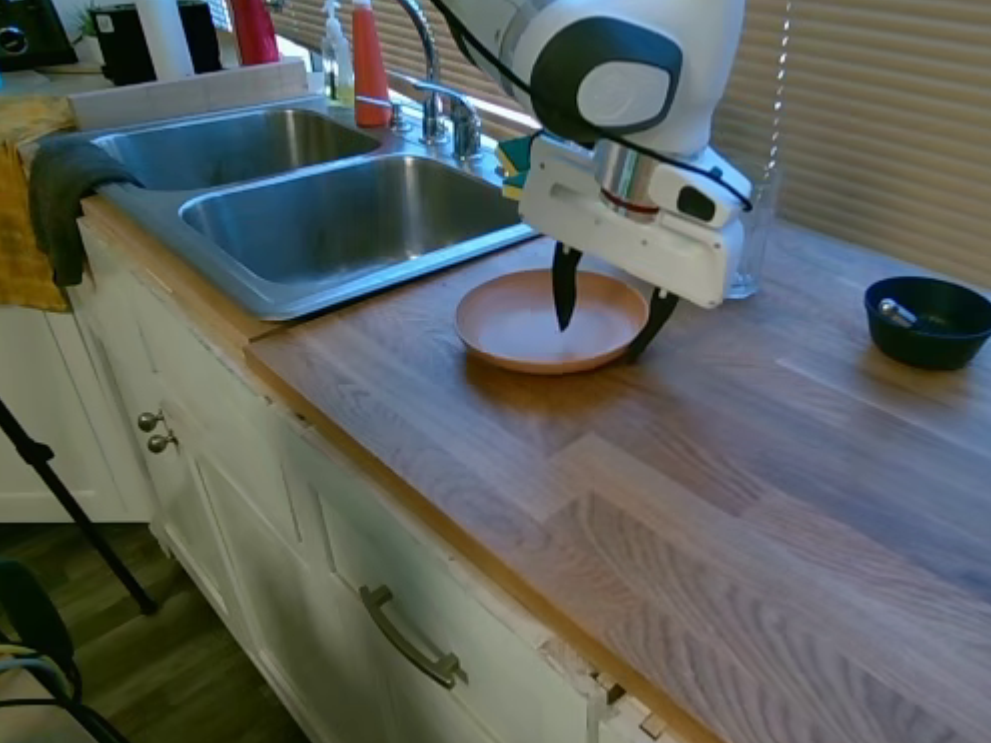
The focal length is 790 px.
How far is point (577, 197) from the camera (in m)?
0.67
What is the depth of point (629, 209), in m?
0.63
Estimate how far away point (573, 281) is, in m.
0.72
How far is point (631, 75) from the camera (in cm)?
51.2
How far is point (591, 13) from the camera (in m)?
0.49
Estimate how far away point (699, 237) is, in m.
0.63
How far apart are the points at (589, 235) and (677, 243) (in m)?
0.08
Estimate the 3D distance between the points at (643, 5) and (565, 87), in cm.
7.6
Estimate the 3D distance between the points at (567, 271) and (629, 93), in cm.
22.5
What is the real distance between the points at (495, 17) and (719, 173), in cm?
20.4
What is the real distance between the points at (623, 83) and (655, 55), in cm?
2.7
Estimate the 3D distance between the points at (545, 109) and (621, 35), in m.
0.07
